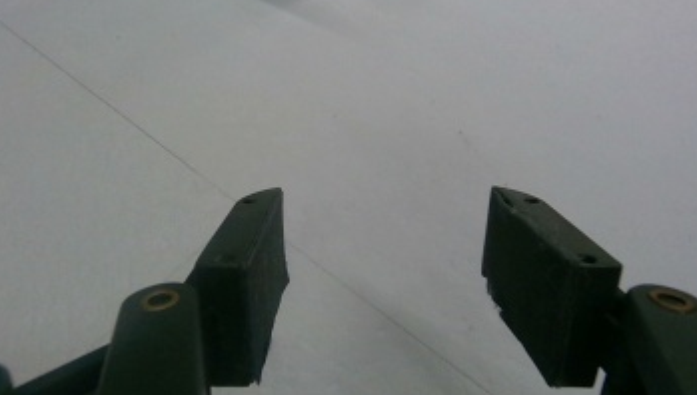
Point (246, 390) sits 13.1 centimeters from the camera.
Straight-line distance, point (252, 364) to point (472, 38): 20.8 centimeters.
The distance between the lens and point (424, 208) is 16.9 centimeters.
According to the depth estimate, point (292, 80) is 21.1 centimeters from the camera.
